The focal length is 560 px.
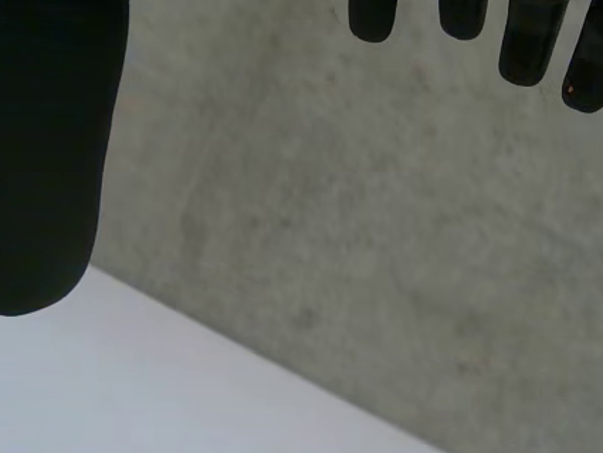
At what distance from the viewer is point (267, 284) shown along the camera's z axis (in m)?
0.72

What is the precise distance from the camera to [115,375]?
0.53 m

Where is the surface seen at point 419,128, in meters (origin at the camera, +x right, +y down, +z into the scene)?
(0.143, -0.118, 0.668)

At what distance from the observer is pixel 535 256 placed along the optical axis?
0.65 meters

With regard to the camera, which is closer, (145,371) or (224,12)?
(145,371)

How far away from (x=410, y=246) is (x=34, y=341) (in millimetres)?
413

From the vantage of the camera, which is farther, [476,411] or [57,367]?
[476,411]

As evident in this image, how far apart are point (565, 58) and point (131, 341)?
581 mm

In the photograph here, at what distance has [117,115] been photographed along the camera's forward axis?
752 mm

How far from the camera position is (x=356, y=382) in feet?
2.30

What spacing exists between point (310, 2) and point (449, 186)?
0.28 m

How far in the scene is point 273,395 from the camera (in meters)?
0.63

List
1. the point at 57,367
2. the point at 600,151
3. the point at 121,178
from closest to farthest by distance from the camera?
the point at 57,367 → the point at 600,151 → the point at 121,178

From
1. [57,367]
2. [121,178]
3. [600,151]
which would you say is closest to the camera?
[57,367]

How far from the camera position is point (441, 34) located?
2.145ft

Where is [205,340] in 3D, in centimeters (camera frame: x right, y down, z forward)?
(-11.6, 13.9, 69.5)

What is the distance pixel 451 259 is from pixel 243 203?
0.27 meters

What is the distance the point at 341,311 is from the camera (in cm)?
70.2

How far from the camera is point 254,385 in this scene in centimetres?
63.7

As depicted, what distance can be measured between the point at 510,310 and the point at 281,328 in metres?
0.29

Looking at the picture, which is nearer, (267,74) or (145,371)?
(145,371)

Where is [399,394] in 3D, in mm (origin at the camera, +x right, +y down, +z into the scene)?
(123, 210, 691)

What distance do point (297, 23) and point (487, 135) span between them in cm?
27.0
